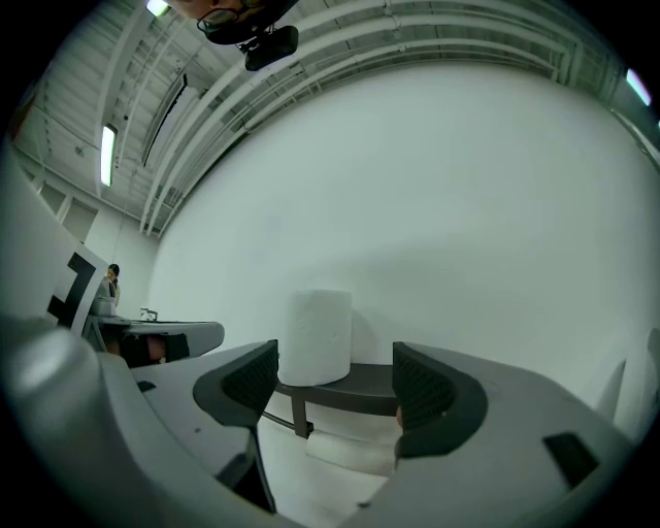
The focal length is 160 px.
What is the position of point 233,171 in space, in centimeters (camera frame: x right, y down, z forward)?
(-71.3, -67.8, 92.5)

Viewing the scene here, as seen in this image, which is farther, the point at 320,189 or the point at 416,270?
the point at 320,189

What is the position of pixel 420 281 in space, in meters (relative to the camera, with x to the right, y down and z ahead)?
(0.142, 0.026, 0.229)

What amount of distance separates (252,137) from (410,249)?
1.686 meters

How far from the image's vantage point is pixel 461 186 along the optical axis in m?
0.233

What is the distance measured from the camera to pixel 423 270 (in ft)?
0.759

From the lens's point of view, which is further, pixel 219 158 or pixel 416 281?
pixel 219 158

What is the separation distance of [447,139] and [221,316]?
0.823 metres

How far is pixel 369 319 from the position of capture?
24.5cm

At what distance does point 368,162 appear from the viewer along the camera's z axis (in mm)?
355

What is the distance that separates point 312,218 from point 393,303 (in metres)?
0.269

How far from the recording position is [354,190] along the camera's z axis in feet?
1.137

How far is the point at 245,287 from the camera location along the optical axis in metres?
0.411

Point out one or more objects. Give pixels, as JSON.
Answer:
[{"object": "roll", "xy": [315, 337]}]

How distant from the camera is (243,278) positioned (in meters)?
0.427

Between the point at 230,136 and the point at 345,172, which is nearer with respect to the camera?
the point at 345,172

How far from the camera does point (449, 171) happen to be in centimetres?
25.2

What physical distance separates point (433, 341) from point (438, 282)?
0.300 ft
